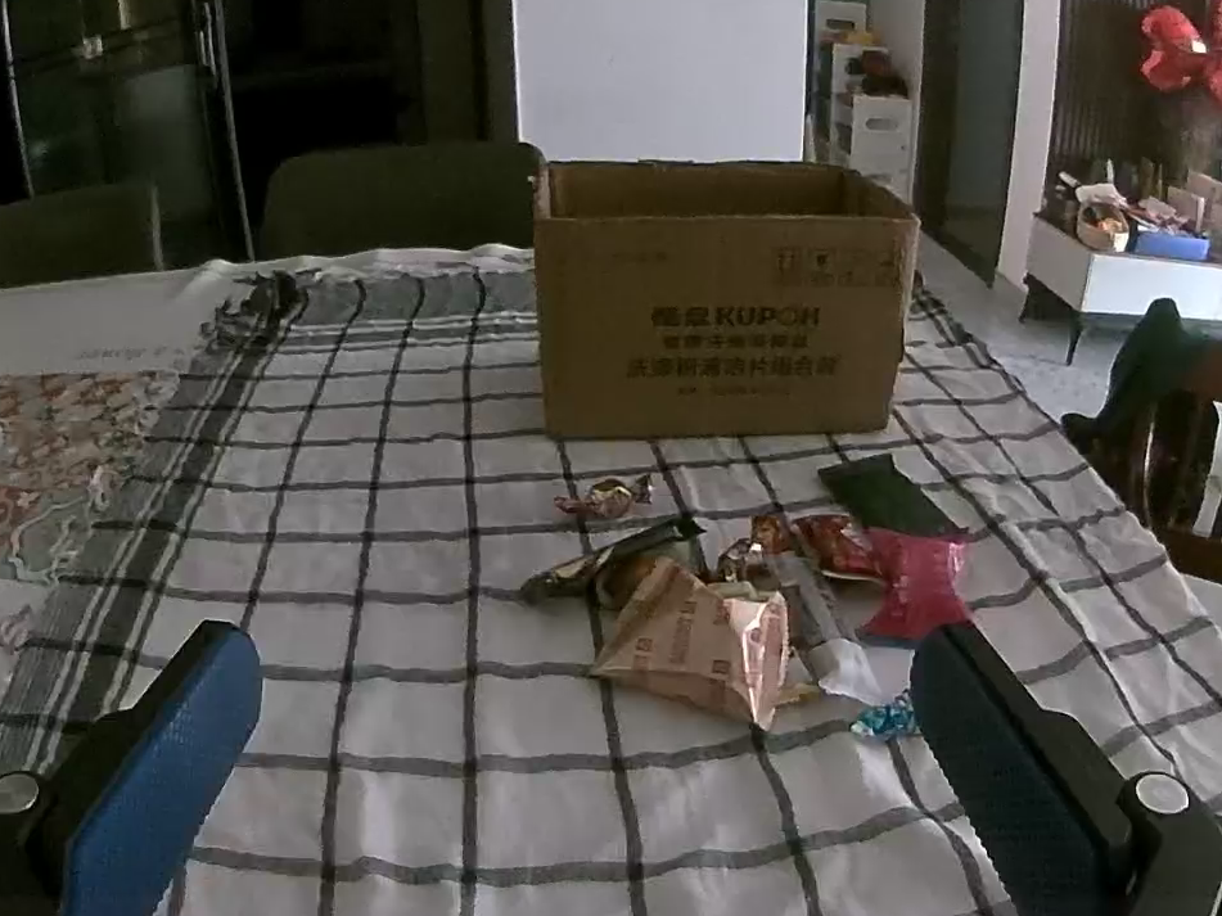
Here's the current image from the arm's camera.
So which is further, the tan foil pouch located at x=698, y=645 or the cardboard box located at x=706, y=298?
cardboard box
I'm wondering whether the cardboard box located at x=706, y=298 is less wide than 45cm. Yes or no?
Yes.
